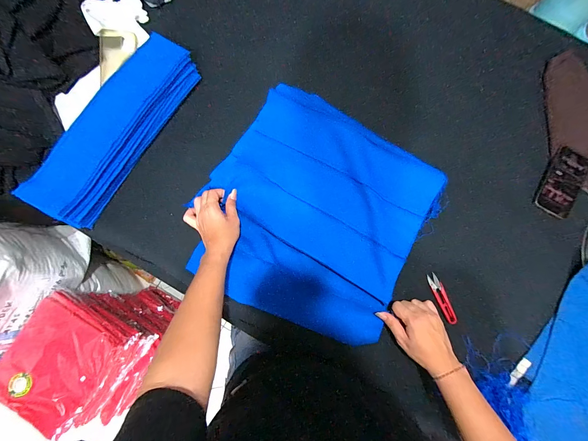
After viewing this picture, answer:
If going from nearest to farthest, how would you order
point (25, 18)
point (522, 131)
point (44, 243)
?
point (25, 18), point (522, 131), point (44, 243)

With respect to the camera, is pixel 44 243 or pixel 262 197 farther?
pixel 44 243

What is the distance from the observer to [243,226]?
1.811 feet

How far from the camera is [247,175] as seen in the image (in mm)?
547

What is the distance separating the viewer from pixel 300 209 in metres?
0.559

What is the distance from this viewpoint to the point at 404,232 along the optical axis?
54.1 cm

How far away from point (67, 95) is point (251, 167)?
1.511 feet

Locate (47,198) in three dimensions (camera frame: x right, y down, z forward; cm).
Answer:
(-45.9, -4.0, 48.9)

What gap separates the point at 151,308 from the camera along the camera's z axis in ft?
3.499

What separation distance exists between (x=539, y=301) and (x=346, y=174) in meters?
0.494

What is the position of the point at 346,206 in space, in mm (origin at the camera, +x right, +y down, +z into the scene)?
(110, -29, 555)

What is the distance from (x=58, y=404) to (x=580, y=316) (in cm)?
127.5

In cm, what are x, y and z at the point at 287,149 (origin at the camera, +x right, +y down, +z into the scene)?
(-1.4, -15.4, 56.8)

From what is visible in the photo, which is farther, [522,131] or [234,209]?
[522,131]

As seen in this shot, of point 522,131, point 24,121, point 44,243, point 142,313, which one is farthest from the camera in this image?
point 142,313

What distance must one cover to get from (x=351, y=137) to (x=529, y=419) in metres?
0.642

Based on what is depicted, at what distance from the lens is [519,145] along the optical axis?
0.626 m

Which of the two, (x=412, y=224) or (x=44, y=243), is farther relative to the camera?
(x=44, y=243)

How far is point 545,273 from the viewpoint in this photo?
569mm

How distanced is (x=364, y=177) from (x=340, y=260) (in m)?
0.185

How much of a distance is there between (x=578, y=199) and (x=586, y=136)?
0.525 feet

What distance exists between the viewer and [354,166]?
0.563 meters

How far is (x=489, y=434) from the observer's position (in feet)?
1.248
